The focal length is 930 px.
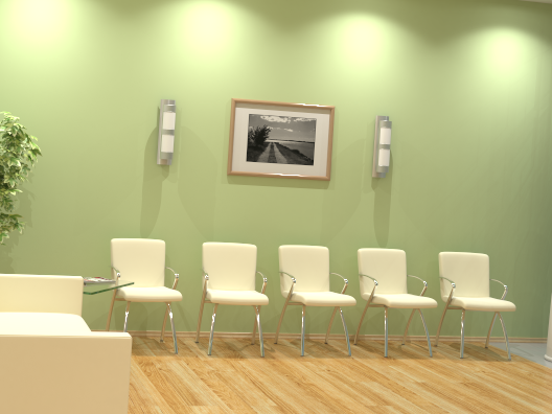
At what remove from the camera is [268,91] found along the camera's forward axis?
849 cm

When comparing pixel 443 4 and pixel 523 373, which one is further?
pixel 443 4

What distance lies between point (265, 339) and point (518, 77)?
3.56 m

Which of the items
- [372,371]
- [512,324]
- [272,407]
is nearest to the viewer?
[272,407]

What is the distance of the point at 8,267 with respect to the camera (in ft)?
25.7

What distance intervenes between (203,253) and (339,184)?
1.50 metres

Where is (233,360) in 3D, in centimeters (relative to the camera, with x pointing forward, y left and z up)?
(761, 35, -124)

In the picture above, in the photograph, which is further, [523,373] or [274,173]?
[274,173]

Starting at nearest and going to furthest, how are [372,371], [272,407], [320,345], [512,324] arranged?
1. [272,407]
2. [372,371]
3. [320,345]
4. [512,324]

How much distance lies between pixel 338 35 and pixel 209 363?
330cm

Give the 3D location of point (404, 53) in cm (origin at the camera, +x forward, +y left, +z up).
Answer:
(889, -121, 146)

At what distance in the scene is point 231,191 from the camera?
844 centimetres

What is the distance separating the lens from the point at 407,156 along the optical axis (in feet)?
29.4

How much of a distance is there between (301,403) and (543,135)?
4361mm

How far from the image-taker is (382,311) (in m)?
8.99

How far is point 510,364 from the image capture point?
27.5 ft

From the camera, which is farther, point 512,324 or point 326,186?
point 512,324

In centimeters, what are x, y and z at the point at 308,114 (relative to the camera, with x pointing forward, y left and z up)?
(862, -30, 86)

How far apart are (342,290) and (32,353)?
15.8ft

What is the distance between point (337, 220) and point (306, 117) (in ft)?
3.29

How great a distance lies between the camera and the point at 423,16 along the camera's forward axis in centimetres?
894

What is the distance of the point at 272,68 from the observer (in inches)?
334

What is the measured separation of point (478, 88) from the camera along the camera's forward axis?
9162mm
